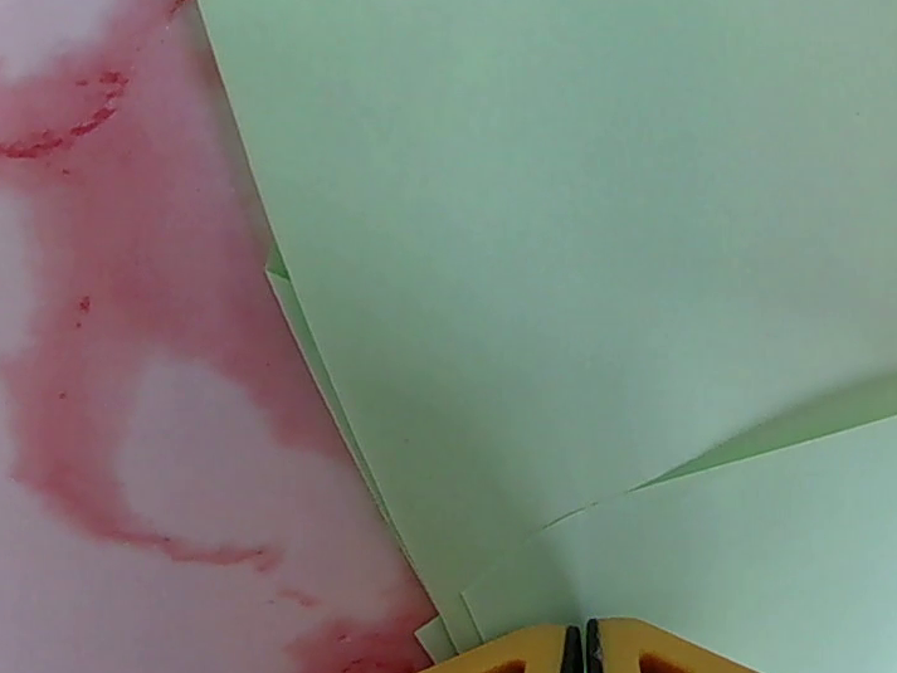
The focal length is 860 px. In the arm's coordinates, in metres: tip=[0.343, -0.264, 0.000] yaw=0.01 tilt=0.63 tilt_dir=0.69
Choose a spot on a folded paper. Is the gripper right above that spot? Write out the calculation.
Folded paper: at (610, 87)
Spot straight below the gripper: (529, 624)
Offset right in the image ≈ 0.006 m
Offset up in the image ≈ 0.061 m
Image right, in the arm's axes = (cos(yaw), sin(yaw)) = (cos(0.01), sin(0.01)) = (1.000, 0.010)
Image up, in the arm's axes = (-sin(yaw), cos(yaw)) = (-0.010, 1.000)
Move = offset right × image right + offset up × image up = 0.006 × (1.000, 0.010) + 0.061 × (-0.010, 1.000) = (0.005, 0.061) m
New position = tip + move = (0.343, -0.264) + (0.005, 0.061) = (0.348, -0.203) m
Length of the move = √(0.005² + 0.061²) = 0.061 m
Lined up (within 0.02 m)? 0.061 ≥ 0.02, so no
